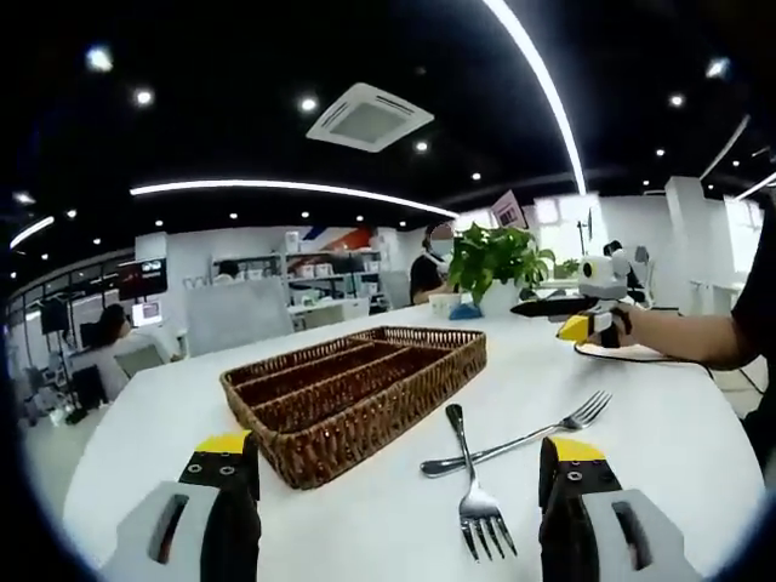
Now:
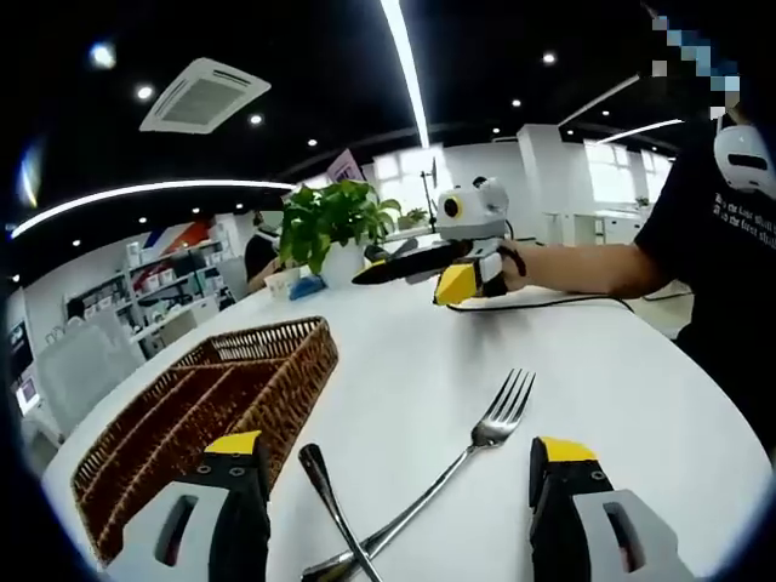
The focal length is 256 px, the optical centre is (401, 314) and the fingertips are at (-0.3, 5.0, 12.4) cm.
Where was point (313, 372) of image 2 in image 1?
[468, 366]
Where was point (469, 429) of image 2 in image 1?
[561, 418]
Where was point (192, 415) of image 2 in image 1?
[364, 369]
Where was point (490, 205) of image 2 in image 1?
[615, 273]
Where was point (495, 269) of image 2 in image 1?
[605, 324]
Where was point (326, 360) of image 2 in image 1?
[478, 362]
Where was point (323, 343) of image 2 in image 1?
[480, 349]
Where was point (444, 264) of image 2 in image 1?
[573, 313]
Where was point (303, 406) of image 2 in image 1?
[457, 383]
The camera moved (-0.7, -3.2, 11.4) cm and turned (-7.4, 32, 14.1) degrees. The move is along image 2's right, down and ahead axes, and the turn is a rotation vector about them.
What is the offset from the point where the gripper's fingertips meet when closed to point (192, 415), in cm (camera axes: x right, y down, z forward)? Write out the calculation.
Match in image 1: (364, 369)
Lens distortion: too large to triangulate
Depth ≈ 15.4 cm
Right of the camera ≈ -18.3 cm
Down from the camera ≈ 8.8 cm
Offset = (right, down, depth) − fingertips = (-18.3, 8.8, 15.4) − (-0.3, 5.0, 12.4) = (-18.0, 3.8, 3.0) cm
Is that point where the fingertips would close? no
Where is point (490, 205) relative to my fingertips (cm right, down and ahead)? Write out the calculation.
Match in image 1: (615, 273)
Lens distortion: too large to triangulate
Depth ≈ 26.2 cm
Right of the camera ≈ 10.1 cm
Down from the camera ≈ -12.5 cm
Offset = (right, down, depth) − fingertips = (10.1, -12.5, 26.2) − (-0.3, 5.0, 12.4) = (10.4, -17.5, 13.8) cm
Is that point where the fingertips would close? no
